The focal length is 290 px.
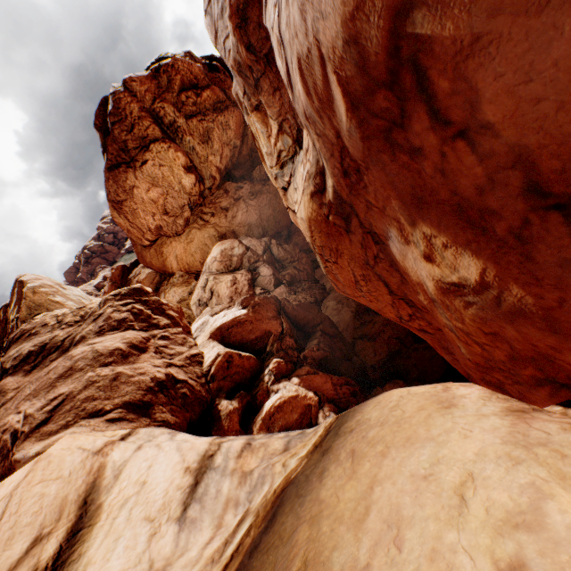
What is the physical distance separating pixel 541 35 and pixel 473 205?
2.41 m

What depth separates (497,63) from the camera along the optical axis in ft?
9.37

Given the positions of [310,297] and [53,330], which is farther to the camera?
[310,297]

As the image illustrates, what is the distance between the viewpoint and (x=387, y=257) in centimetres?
852

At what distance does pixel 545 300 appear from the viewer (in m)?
4.29

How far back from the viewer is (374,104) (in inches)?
179

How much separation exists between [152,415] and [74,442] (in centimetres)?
1109

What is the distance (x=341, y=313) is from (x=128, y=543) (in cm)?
2600

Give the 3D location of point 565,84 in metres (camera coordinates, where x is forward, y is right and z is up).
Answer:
(2.61, 2.56, 1.84)

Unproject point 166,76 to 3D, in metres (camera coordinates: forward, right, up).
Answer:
(28.66, -11.96, 21.00)

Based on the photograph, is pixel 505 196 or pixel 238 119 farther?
pixel 238 119

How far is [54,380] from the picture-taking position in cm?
1545

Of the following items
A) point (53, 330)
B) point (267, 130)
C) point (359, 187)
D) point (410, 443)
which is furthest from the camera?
point (53, 330)

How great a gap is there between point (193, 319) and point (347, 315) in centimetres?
1730

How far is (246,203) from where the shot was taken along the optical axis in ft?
129

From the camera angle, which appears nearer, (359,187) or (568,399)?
(568,399)

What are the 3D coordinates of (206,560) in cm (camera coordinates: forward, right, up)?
(243, -67, -234)

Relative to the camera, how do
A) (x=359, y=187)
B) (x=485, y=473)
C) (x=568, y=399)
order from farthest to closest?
(x=359, y=187)
(x=568, y=399)
(x=485, y=473)

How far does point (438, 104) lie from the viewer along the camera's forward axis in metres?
3.67

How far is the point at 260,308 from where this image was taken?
67.8 ft

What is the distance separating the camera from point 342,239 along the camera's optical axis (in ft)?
32.8

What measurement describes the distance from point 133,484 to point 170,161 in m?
32.1

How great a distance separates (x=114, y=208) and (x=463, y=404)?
41.1 metres
